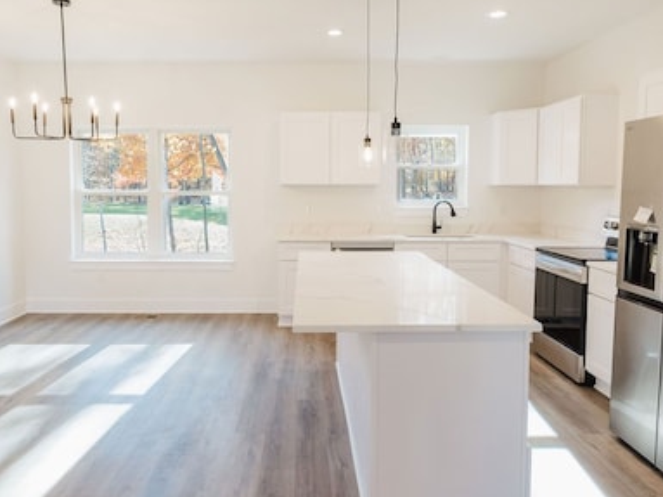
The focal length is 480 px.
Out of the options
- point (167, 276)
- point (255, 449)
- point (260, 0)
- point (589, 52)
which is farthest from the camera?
point (167, 276)

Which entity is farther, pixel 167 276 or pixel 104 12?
pixel 167 276

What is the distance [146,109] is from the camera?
5.02 m

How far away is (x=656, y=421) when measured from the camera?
2522 millimetres

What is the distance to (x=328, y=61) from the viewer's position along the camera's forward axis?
4.99 metres

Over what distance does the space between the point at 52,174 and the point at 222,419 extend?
3.69m

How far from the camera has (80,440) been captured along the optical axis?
8.74 ft

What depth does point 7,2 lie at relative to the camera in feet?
10.5

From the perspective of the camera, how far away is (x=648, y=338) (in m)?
2.55

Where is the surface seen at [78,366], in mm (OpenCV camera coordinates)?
(-1992, 914, 3688)

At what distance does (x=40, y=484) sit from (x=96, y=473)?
24cm

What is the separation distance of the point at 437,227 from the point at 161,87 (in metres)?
3.40

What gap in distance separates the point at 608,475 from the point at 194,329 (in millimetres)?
3482

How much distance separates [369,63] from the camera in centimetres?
506

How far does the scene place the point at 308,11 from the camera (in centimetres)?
349

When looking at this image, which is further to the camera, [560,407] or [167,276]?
[167,276]

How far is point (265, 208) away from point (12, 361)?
8.93 ft

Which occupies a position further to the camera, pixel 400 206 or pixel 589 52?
pixel 400 206

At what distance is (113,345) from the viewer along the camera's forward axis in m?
4.17

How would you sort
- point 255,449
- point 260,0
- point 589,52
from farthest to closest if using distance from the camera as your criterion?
point 589,52 > point 260,0 > point 255,449

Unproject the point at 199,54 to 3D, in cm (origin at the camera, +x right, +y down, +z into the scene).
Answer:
(-135, -198, 464)

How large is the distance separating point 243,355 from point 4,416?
170 centimetres

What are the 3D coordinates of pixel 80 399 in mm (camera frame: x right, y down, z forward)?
(-1683, 995, 3152)
